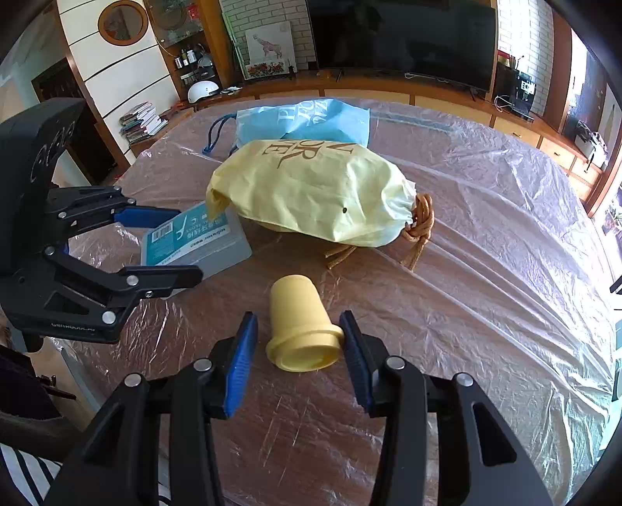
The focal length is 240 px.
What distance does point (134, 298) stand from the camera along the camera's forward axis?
0.356 feet

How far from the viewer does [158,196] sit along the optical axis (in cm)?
22.6

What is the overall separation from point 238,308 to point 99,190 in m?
0.158

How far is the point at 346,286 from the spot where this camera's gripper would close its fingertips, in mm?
36

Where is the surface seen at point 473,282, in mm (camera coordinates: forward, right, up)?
(125, 111, -12)

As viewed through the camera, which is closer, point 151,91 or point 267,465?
point 267,465

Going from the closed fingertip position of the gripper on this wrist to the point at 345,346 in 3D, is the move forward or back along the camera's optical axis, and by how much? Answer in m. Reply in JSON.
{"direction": "back", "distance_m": 0.033}

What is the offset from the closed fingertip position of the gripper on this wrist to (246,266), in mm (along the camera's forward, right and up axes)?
(28, -37, 35)

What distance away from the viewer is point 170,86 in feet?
5.011

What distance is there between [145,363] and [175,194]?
0.170 meters

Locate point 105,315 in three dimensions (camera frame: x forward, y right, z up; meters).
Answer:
(0.086, -0.094, -0.025)

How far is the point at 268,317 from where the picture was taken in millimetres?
136

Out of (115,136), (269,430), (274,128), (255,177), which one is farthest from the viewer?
(115,136)

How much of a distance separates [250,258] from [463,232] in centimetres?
15.4

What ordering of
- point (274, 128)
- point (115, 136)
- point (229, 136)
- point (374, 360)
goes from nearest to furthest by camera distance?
point (374, 360) < point (274, 128) < point (229, 136) < point (115, 136)

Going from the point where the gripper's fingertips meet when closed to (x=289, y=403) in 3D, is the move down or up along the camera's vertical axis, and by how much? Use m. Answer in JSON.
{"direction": "down", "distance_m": 0.034}

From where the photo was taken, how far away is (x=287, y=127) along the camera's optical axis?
0.569 ft

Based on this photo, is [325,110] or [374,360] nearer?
[374,360]

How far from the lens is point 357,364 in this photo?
3.15 inches

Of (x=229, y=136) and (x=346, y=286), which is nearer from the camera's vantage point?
(x=346, y=286)

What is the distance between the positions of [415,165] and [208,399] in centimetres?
22.9

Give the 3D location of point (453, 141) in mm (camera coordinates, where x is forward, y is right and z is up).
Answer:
(212, 177, 141)

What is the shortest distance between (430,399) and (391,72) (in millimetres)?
1996

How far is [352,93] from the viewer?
3.985 ft

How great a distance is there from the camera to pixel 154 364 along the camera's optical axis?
12.6cm

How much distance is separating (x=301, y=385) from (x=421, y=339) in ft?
0.225

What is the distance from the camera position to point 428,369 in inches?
4.13
